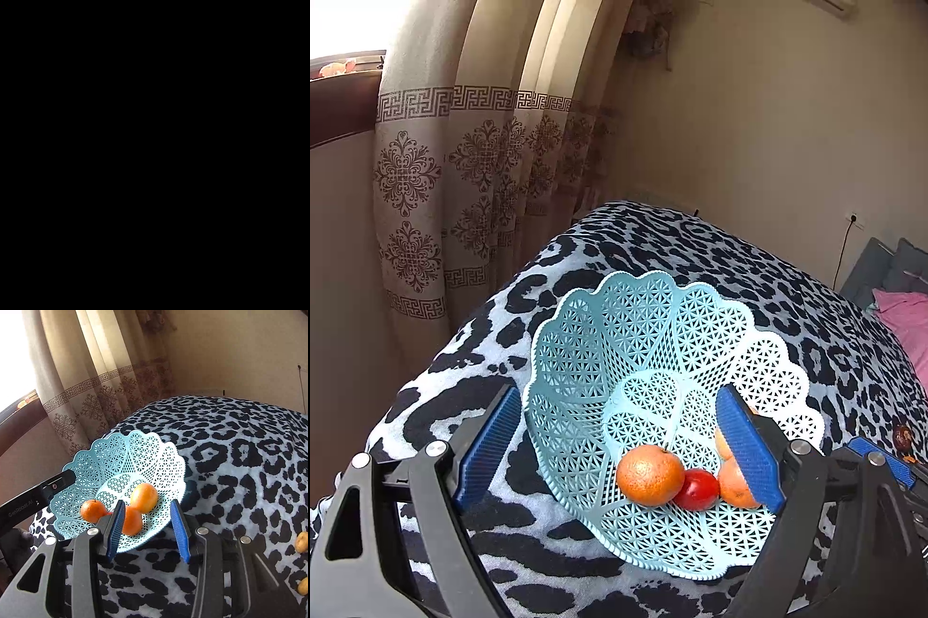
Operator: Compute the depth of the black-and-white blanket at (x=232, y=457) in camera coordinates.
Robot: 9.5 inches.
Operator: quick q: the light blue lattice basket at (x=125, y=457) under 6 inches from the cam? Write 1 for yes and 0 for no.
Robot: 0
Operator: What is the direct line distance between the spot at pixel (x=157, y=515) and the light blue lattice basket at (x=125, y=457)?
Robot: 5.4 inches.
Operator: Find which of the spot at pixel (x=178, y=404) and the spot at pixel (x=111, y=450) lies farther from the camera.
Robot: The spot at pixel (x=178, y=404).
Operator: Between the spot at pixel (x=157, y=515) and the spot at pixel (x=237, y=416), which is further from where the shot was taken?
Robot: The spot at pixel (x=237, y=416).
